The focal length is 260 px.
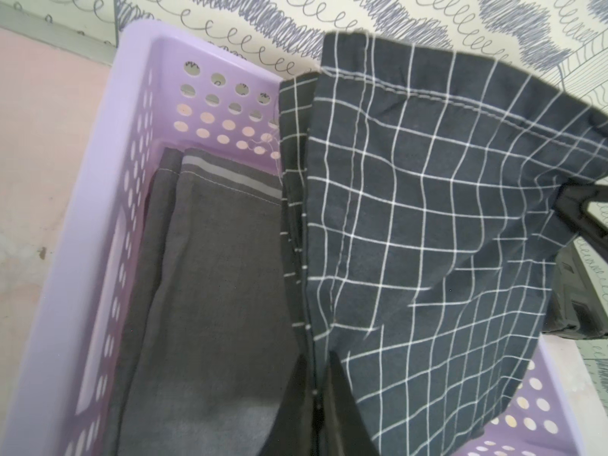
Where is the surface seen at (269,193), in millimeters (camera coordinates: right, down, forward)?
(-25, -24, 190)

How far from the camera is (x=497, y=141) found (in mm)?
132

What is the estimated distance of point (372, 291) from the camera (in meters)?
0.117

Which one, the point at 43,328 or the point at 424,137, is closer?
the point at 43,328

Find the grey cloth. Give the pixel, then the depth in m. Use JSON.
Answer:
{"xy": [202, 296], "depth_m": 0.148}

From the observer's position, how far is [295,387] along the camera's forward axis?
7.5 centimetres

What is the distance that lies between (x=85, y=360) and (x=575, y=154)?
0.241m

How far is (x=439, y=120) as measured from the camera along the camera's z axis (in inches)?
4.78

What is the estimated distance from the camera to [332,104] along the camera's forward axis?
0.352ft

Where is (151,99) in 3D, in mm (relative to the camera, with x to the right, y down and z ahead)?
(-83, -66, 144)

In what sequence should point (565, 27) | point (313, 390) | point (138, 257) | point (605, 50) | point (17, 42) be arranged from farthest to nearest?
1. point (605, 50)
2. point (565, 27)
3. point (17, 42)
4. point (138, 257)
5. point (313, 390)

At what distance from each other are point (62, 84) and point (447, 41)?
0.315 metres

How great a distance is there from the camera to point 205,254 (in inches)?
6.15

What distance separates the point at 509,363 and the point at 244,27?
32.4 cm

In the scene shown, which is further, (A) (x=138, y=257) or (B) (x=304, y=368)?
(A) (x=138, y=257)

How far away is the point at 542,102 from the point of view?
4.53 inches

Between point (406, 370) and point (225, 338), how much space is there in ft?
0.321

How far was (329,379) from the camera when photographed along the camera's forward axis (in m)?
0.079
